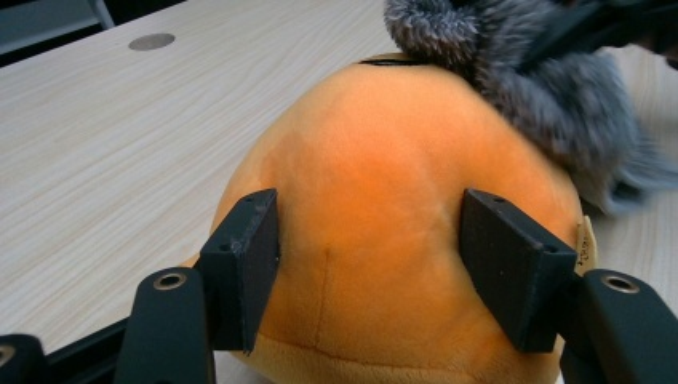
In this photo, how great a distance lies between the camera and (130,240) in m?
0.186

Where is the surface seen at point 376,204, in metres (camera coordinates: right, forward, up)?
(0.010, 0.089, -0.003)

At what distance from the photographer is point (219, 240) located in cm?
7.1

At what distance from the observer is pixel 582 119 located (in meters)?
0.119

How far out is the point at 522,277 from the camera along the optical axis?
7.2 cm

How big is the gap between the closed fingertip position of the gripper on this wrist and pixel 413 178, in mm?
27

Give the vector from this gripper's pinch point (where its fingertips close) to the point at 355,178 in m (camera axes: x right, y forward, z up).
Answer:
(-0.005, -0.024, 0.011)

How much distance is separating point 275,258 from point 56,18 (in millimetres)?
2118

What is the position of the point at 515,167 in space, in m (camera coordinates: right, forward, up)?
(0.050, 0.098, 0.007)

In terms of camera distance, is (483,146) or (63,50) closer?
(483,146)

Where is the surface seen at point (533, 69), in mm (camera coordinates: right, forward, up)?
(70, 124, 44)

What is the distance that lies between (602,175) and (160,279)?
14.6 cm

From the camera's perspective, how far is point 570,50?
120 mm

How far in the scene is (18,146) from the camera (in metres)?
0.252

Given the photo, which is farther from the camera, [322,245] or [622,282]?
[322,245]

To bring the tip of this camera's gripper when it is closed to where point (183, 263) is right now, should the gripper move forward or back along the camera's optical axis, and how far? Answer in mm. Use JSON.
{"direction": "forward", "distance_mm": 56}

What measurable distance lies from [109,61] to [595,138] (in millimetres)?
415

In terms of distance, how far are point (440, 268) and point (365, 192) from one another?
0.027 meters

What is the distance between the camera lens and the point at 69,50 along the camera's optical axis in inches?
14.81

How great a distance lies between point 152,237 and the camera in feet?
0.615

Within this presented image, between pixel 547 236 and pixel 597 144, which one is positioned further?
pixel 597 144

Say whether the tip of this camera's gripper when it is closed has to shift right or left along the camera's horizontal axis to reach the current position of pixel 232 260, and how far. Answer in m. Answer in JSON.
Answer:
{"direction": "left", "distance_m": 0.030}

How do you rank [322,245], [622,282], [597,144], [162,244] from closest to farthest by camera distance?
[622,282], [322,245], [597,144], [162,244]

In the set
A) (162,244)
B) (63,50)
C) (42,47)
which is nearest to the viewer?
(162,244)

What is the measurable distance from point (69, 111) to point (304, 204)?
11.65 inches

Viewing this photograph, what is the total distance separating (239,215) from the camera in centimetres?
8.2
